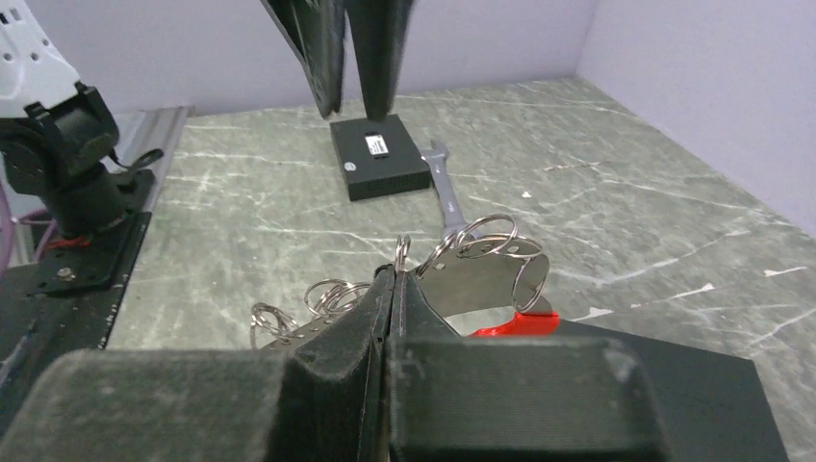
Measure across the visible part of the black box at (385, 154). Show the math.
Physical size ≈ 10.0 cm
Opposite edges: (339, 162), (417, 149)
Size in pixels = √((417 - 339)² + (162 - 149)²) = 79 px
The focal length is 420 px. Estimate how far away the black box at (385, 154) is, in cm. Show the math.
Depth = focal length · physical size / size in pixels = 420 · 10.0 / 79 = 53.2 cm
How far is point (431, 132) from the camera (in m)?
0.622
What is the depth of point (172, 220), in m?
0.468
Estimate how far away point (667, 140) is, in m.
0.608
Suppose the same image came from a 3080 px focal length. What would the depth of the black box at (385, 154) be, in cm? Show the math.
Depth = focal length · physical size / size in pixels = 3080 · 10.0 / 79 = 389.9 cm
